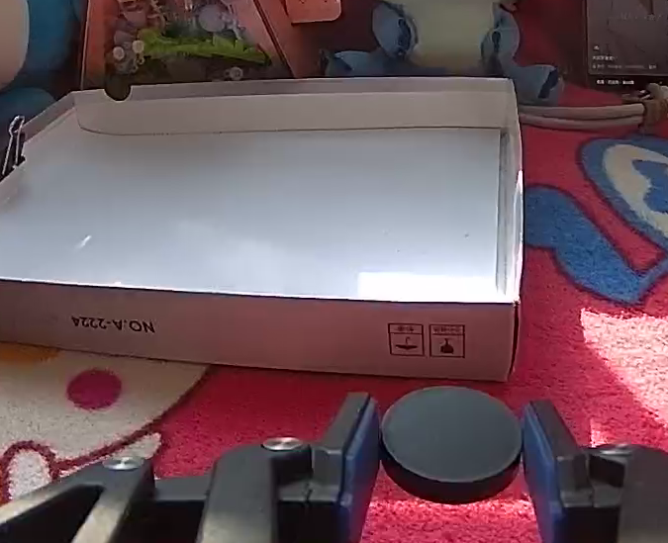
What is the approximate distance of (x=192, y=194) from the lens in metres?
0.40

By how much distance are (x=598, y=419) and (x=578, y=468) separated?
147 mm

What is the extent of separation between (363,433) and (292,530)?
27mm

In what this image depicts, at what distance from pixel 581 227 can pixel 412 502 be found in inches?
6.89

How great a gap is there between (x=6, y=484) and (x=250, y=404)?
9.4 centimetres

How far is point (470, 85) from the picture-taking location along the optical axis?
1.390 feet

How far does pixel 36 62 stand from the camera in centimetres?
50.6

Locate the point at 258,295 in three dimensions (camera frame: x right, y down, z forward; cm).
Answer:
(-2.6, 0.8, 25.5)

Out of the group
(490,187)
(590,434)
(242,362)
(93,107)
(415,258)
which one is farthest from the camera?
(93,107)

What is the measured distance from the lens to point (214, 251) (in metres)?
0.35

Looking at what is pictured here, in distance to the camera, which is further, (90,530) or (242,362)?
(242,362)

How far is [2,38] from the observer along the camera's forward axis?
479mm

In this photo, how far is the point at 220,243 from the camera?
35.3cm

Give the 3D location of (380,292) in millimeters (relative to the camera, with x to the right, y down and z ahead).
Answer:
(19, 9, 310)

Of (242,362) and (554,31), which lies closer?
(242,362)

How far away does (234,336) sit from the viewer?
0.880 feet

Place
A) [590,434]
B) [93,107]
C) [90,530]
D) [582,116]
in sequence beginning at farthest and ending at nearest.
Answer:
[93,107], [582,116], [590,434], [90,530]

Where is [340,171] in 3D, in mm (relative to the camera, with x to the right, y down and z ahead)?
(3, -55, 404)

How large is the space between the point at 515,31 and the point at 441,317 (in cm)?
28.9

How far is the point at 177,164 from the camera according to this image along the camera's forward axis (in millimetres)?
436

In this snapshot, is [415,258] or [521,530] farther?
[415,258]

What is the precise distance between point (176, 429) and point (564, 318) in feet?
0.51

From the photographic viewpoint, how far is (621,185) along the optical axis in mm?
360
